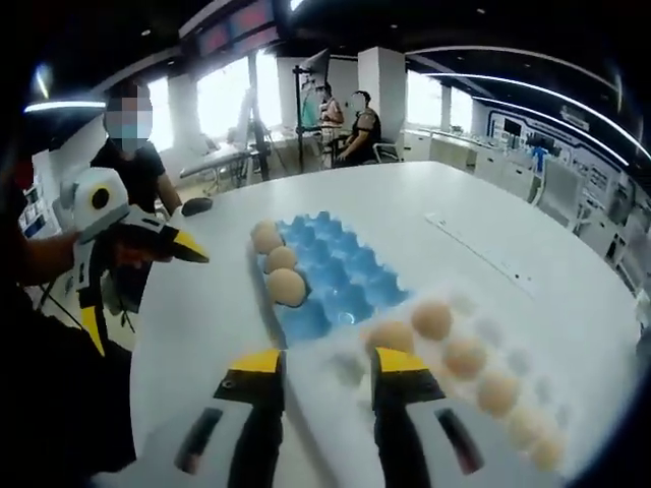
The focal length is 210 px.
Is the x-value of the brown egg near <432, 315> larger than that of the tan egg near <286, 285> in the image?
Yes
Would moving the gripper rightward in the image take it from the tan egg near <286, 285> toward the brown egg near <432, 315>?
Yes
